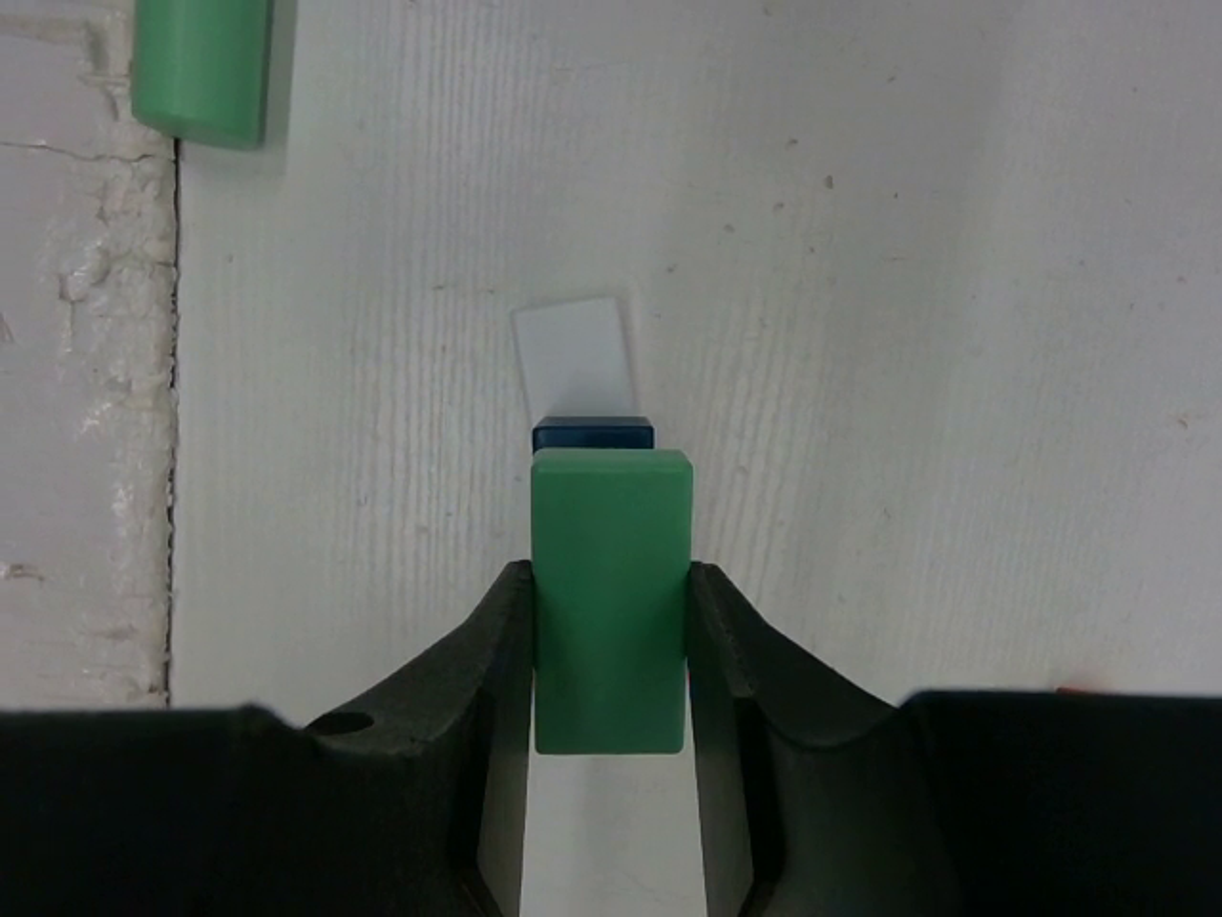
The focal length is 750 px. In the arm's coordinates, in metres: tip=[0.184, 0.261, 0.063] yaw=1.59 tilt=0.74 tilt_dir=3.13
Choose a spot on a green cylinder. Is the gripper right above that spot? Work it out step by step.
Green cylinder: pixel (201, 48)
Where the gripper would land: (619, 560)
Offset right in the image ~ -0.102 m
Offset up in the image ~ 0.116 m
Image right, in the arm's axes = (cos(yaw), sin(yaw)) = (cos(1.59), sin(1.59)) = (-0.019, 1.000)
Image up, in the arm's axes = (-sin(yaw), cos(yaw)) = (-1.000, -0.019)
Move = offset right * image right + offset up * image up = -0.102 * (-0.019, 1.000) + 0.116 * (-1.000, -0.019) = (-0.114, -0.104) m
Target = tip + move = (0.184, 0.261) + (-0.114, -0.104) = (0.070, 0.157) m
Distance to move = sqrt((-0.114)**2 + (-0.104)**2) = 0.154 m
Lined up (within 0.02 m)? 0.154 >= 0.02, so no
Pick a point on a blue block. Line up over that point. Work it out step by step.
Blue block: pixel (558, 430)
Where the gripper would land: (619, 560)
Offset right in the image ~ -0.015 m
Offset up in the image ~ 0.022 m
Image right, in the arm's axes = (cos(yaw), sin(yaw)) = (cos(1.59), sin(1.59)) = (-0.019, 1.000)
Image up, in the arm's axes = (-sin(yaw), cos(yaw)) = (-1.000, -0.019)
Move = offset right * image right + offset up * image up = -0.015 * (-0.019, 1.000) + 0.022 * (-1.000, -0.019) = (-0.022, -0.015) m
Target = tip + move = (0.184, 0.261) + (-0.022, -0.015) = (0.162, 0.246) m
Distance to move = sqrt((-0.022)**2 + (-0.015)**2) = 0.027 m
Already lined up (within 0.02 m)? 0.027 >= 0.02, so no
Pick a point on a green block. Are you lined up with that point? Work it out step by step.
Green block: pixel (608, 507)
Where the gripper would land: (619, 560)
Offset right in the image ~ -0.003 m
Offset up in the image ~ 0.014 m
Image right, in the arm's axes = (cos(yaw), sin(yaw)) = (cos(1.59), sin(1.59)) = (-0.019, 1.000)
Image up, in the arm's axes = (-sin(yaw), cos(yaw)) = (-1.000, -0.019)
Move = offset right * image right + offset up * image up = -0.003 * (-0.019, 1.000) + 0.014 * (-1.000, -0.019) = (-0.014, -0.003) m
Target = tip + move = (0.184, 0.261) + (-0.014, -0.003) = (0.170, 0.258) m
Distance to move = sqrt((-0.014)**2 + (-0.003)**2) = 0.014 m
Lined up (within 0.02 m)? 0.014 < 0.02, so yes
